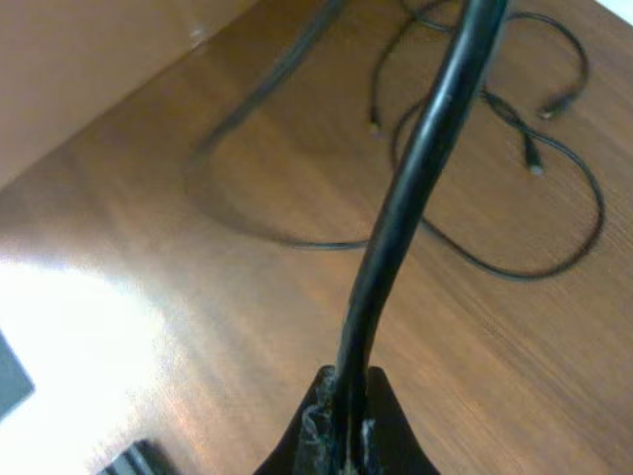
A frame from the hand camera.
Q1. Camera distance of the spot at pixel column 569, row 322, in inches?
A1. approximately 16.2 in

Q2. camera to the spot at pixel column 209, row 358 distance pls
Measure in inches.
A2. approximately 18.0 in

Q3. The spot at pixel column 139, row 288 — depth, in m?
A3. approximately 0.491 m

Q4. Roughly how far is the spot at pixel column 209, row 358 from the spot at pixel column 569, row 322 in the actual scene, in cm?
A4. approximately 37.3 cm

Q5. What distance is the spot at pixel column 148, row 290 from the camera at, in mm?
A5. approximately 488 mm

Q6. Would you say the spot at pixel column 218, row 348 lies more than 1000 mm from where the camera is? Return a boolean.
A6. false

